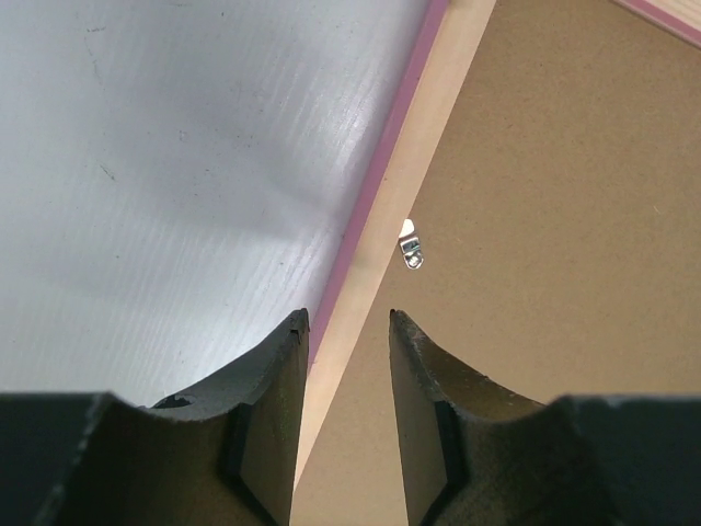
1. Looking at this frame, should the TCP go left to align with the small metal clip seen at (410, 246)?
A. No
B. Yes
A. No
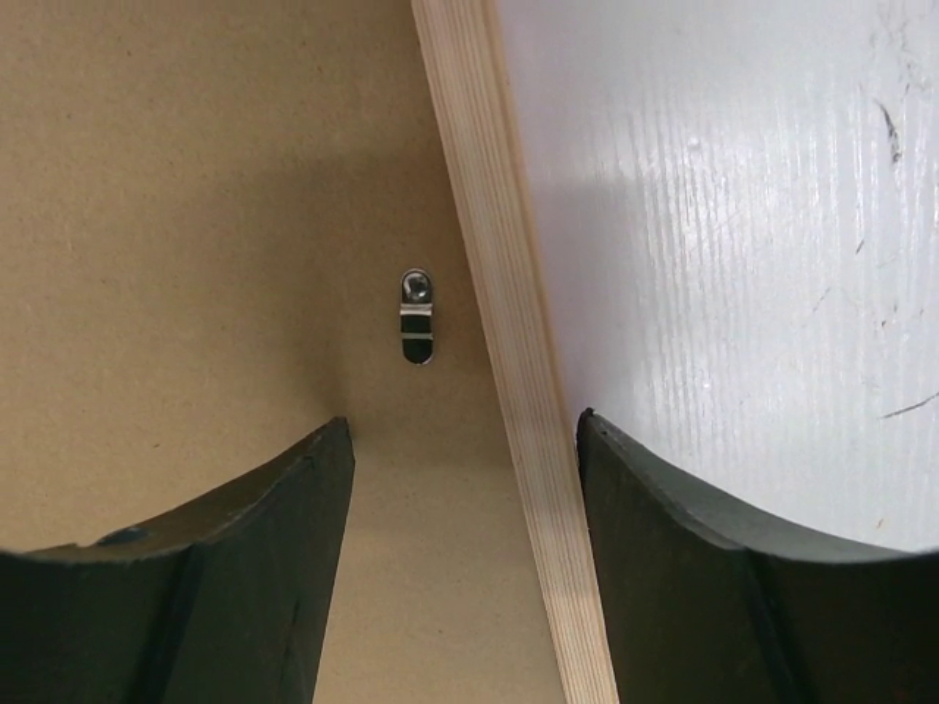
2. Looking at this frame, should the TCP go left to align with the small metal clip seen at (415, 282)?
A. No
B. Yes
B. Yes
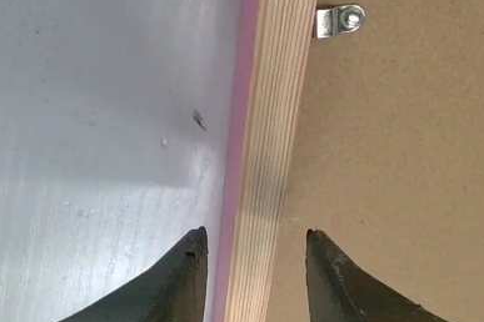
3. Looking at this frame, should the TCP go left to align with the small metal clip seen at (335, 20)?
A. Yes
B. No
B. No
